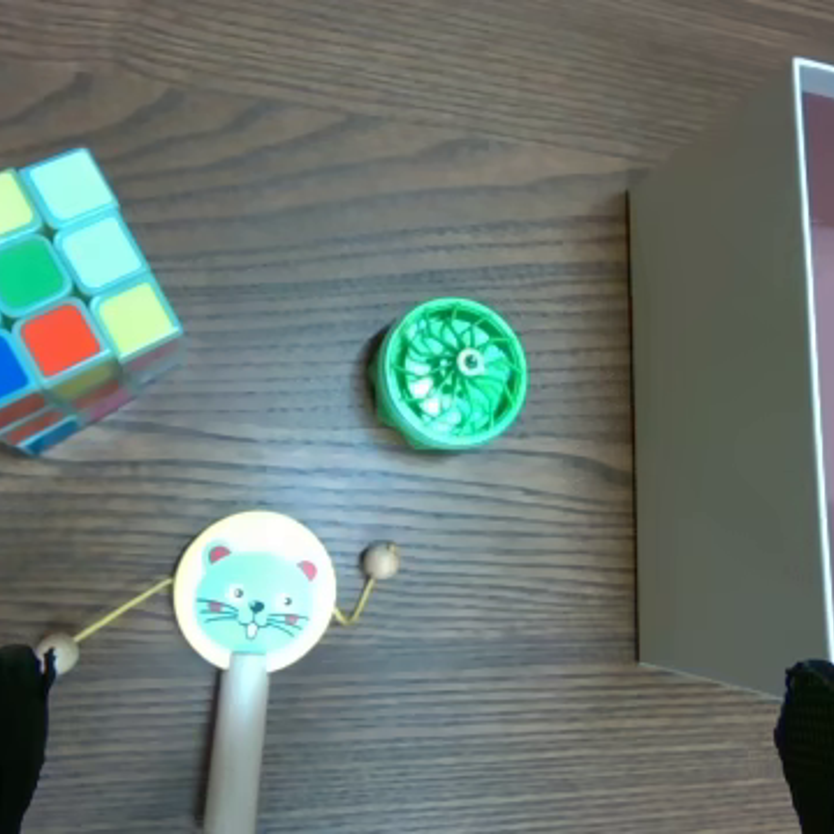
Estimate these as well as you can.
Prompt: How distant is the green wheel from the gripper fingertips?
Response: 16.5 cm

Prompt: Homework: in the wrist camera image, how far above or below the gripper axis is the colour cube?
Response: 1.7 cm up

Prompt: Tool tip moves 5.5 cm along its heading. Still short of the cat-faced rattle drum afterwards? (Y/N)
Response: Y

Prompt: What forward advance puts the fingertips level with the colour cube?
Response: 10.9 cm

